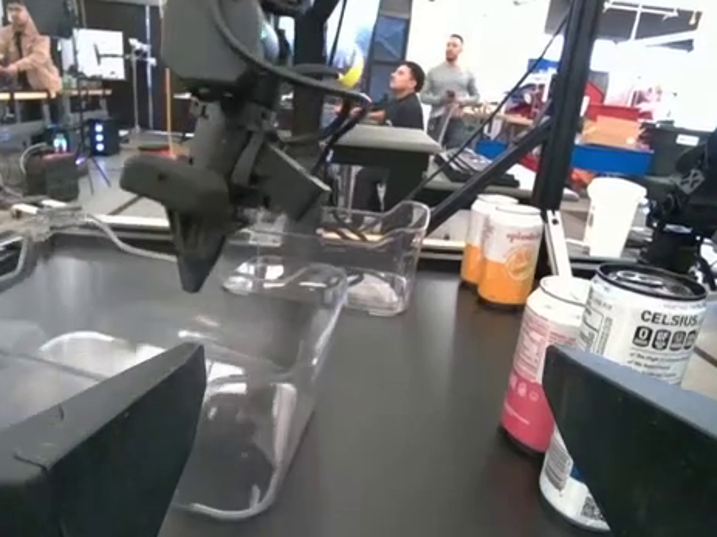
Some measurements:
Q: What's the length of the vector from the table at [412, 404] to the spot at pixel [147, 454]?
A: about 36.6 cm
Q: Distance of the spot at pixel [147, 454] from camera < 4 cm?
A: no
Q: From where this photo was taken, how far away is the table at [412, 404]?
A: about 42.4 cm
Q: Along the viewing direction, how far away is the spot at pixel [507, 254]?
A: about 65.3 cm
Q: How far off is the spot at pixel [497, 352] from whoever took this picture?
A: about 53.8 cm
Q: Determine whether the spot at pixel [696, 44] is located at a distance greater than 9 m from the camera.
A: no
